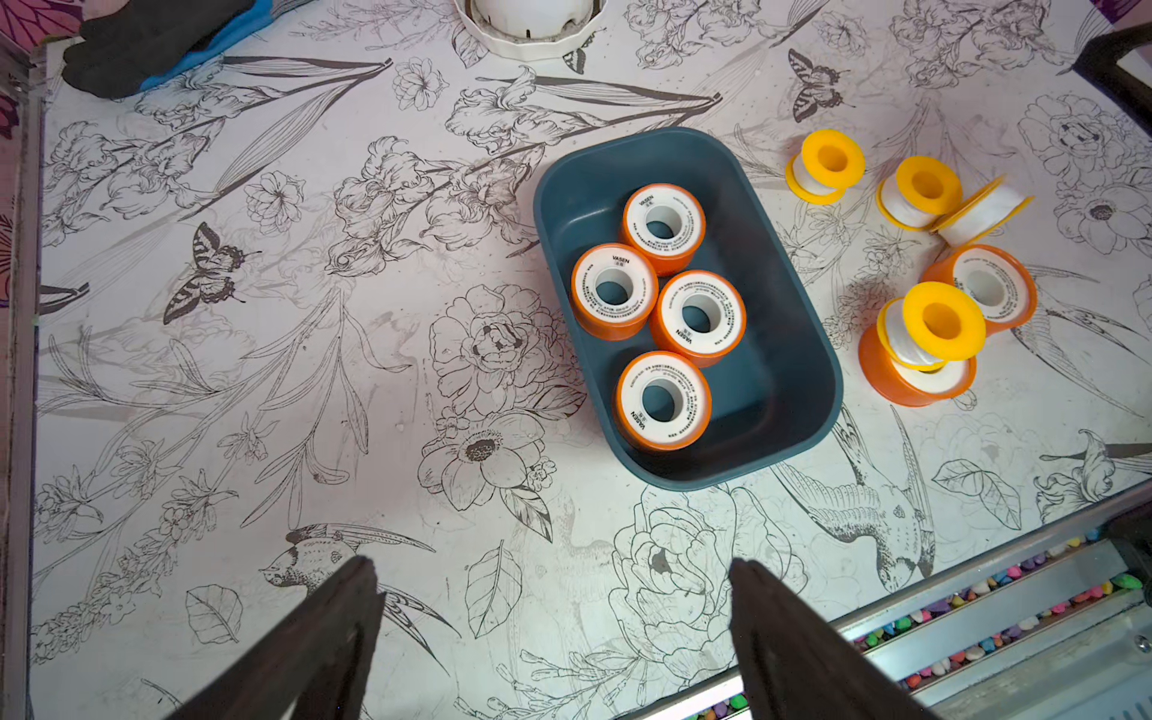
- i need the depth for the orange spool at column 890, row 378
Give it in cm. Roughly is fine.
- The depth is 31cm.
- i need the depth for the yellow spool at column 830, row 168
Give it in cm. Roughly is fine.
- The depth is 38cm.
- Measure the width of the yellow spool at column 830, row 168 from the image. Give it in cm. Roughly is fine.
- 5cm, roughly.
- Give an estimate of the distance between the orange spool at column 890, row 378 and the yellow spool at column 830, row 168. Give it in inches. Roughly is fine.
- ~8in
